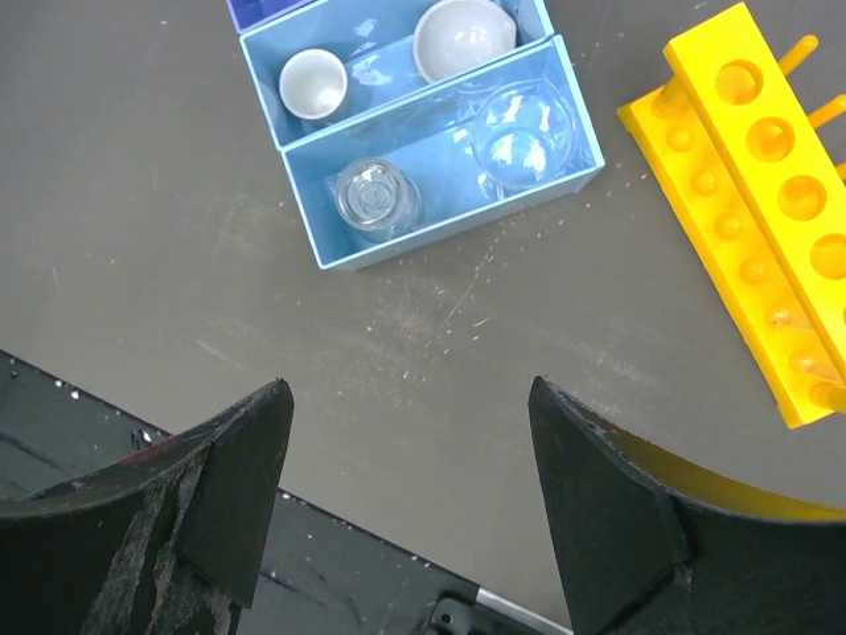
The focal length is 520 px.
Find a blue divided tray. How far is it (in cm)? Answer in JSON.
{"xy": [403, 119], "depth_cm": 31.7}
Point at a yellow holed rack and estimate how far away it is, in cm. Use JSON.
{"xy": [747, 175], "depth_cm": 24.9}
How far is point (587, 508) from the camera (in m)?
0.10
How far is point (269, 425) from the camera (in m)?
0.12
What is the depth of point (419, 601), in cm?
36.2
